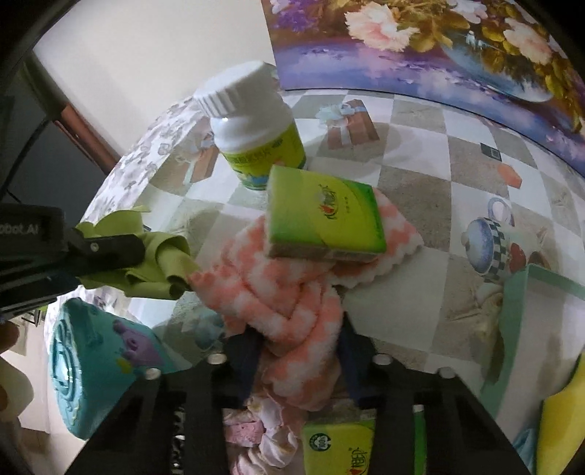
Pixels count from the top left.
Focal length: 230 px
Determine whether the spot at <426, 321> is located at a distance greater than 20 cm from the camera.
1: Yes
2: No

2: No

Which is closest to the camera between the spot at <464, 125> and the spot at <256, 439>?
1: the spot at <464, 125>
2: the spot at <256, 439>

2: the spot at <256, 439>

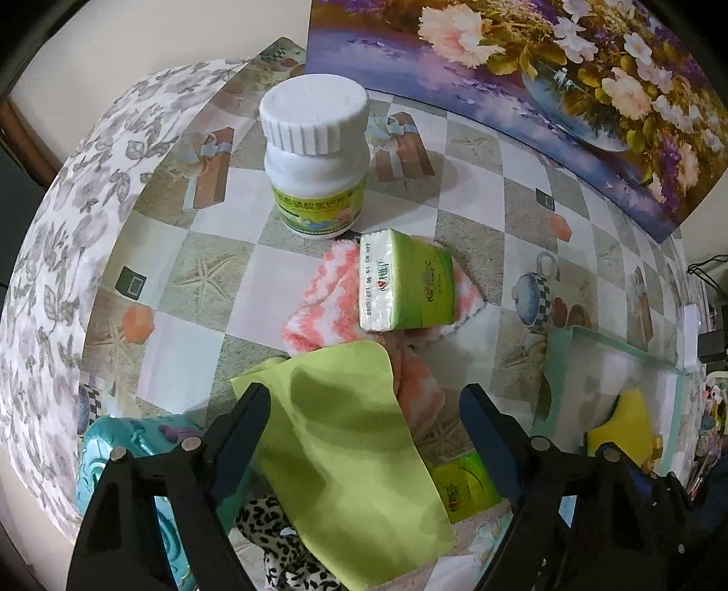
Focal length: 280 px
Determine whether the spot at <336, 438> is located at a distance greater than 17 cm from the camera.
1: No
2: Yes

1: No

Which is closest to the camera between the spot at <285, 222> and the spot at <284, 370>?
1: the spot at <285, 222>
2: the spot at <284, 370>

2: the spot at <284, 370>

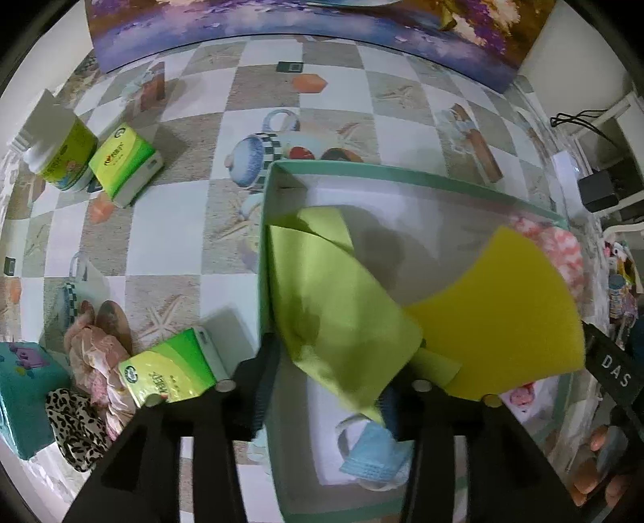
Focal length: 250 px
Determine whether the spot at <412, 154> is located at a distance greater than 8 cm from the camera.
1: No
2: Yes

2: Yes

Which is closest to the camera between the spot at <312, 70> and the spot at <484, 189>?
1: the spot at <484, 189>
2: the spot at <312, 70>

1: the spot at <484, 189>

